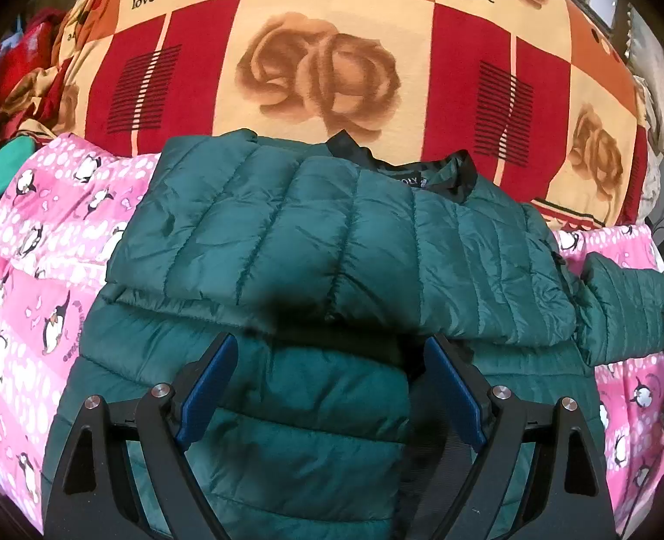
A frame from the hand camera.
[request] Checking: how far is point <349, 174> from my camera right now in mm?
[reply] The camera is 215 mm from point <349, 174>.
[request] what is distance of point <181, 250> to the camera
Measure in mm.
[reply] The camera is 137 mm from point <181, 250>.
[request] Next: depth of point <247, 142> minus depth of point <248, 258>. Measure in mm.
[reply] The gap is 81 mm.
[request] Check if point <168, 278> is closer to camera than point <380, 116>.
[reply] yes
